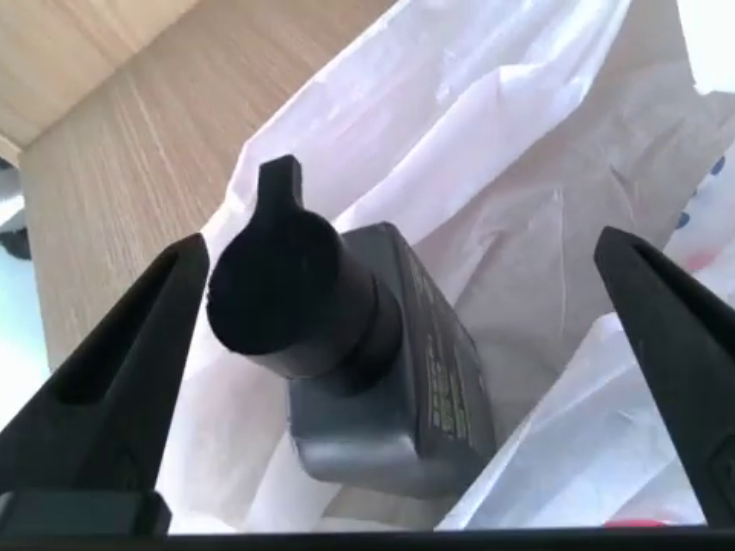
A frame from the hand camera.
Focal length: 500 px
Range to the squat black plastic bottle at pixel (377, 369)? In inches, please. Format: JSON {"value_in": 4.4}
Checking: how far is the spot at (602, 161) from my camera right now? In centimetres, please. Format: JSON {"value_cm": 20.3}
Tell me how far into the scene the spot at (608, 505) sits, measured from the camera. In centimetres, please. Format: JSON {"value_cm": 12.2}
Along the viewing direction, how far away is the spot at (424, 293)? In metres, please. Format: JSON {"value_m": 0.139}
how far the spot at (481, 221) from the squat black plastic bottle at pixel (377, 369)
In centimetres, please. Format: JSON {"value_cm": 12.4}
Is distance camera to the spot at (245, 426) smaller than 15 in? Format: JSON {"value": true}
